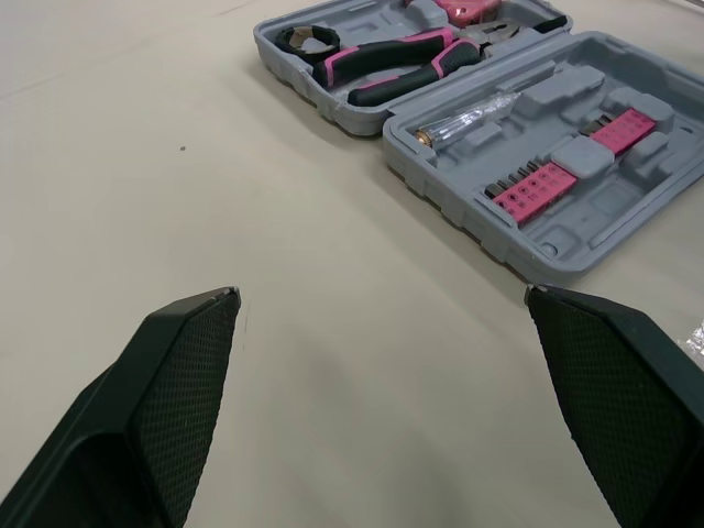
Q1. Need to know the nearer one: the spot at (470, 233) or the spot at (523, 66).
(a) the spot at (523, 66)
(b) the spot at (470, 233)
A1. (b) the spot at (470, 233)

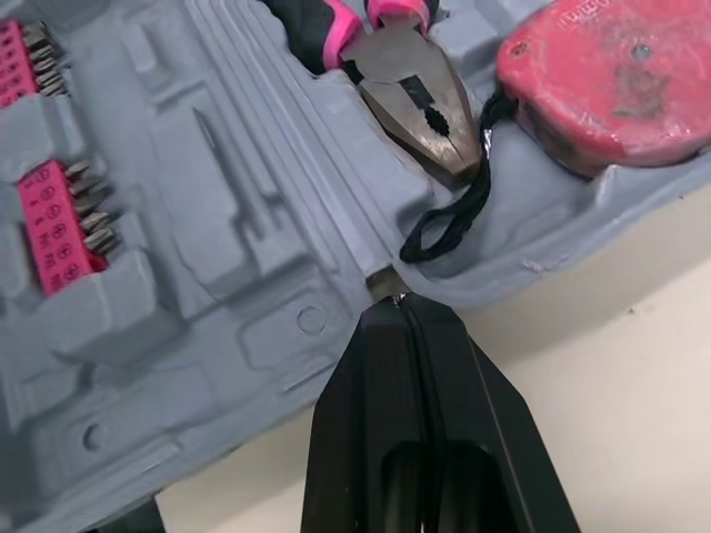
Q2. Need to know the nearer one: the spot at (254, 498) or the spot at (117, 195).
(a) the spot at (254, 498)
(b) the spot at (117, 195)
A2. (a) the spot at (254, 498)

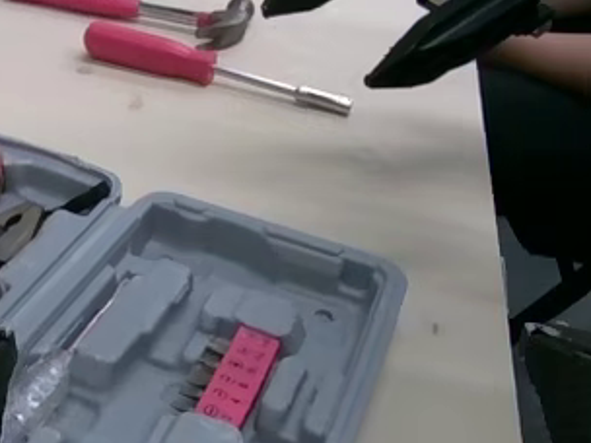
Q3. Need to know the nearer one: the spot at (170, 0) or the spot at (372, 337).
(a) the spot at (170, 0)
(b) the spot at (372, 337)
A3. (b) the spot at (372, 337)

